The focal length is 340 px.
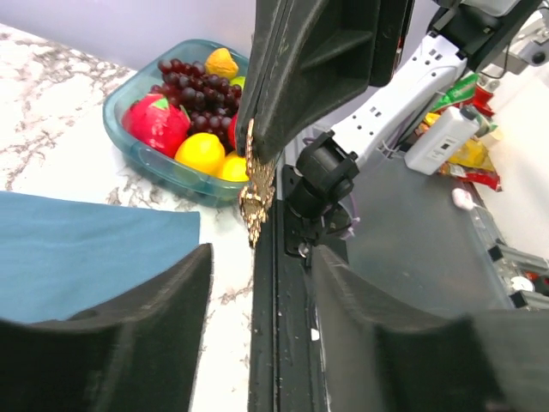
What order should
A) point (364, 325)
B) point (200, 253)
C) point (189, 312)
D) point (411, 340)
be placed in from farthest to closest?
point (200, 253), point (189, 312), point (364, 325), point (411, 340)

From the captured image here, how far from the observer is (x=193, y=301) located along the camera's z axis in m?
0.109

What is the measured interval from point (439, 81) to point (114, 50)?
601 mm

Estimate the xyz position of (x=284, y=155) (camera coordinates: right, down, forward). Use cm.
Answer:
(1.5, -10.7, 66.2)

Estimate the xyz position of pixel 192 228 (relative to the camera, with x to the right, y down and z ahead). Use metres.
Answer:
(-0.119, 0.026, 0.476)

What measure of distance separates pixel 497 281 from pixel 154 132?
2.346ft

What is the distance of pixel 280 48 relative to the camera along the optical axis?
11.5 cm

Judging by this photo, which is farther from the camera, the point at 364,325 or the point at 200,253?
the point at 200,253

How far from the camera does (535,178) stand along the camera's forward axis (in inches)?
43.32

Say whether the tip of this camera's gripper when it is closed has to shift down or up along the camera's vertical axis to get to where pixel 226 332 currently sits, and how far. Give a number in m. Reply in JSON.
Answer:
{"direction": "down", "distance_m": 0.129}

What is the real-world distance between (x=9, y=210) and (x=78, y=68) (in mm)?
322

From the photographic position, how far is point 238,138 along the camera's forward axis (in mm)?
118

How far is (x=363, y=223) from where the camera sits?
2.077 feet

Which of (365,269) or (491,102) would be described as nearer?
(365,269)

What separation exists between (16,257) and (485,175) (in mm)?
1008

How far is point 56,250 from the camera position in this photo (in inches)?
15.11

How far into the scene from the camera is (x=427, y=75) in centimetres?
44.3

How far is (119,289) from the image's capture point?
0.385 meters

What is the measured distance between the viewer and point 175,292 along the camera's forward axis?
0.302 feet

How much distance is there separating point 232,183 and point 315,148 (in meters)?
0.129

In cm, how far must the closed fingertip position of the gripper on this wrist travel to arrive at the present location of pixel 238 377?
28.9

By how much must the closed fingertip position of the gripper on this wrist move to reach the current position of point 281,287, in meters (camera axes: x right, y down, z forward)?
(0.013, 0.090, 0.328)

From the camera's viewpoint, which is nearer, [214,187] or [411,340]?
[411,340]

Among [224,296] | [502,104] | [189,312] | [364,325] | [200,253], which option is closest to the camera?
[364,325]

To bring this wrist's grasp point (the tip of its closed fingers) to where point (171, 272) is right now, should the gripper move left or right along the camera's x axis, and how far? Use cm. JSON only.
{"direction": "left", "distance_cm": 2.8}

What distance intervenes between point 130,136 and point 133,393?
16.14 inches

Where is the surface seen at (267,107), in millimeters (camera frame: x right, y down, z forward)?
(-3, -35, 114)
